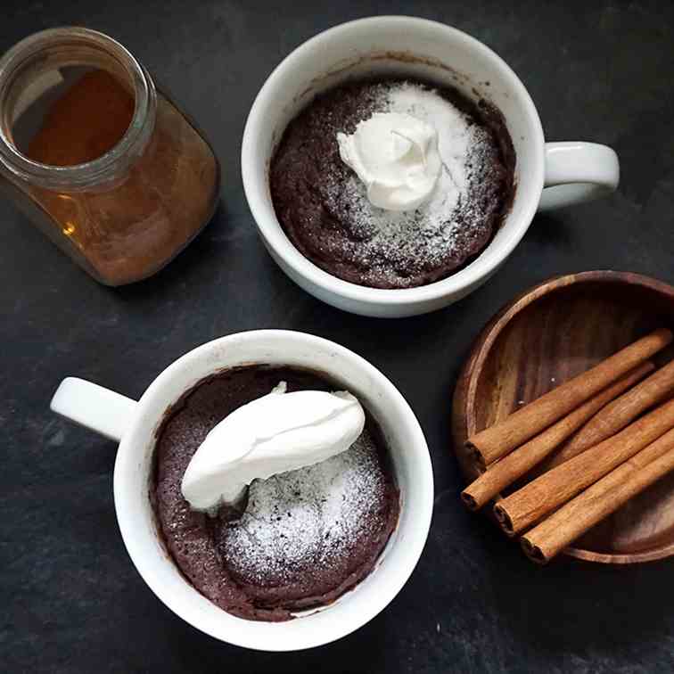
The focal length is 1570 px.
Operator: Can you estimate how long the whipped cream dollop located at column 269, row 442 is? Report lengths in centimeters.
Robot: 6.3 cm
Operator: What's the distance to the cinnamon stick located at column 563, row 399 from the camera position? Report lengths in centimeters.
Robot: 56.7 cm
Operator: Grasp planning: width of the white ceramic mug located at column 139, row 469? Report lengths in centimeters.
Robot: 10.3 cm
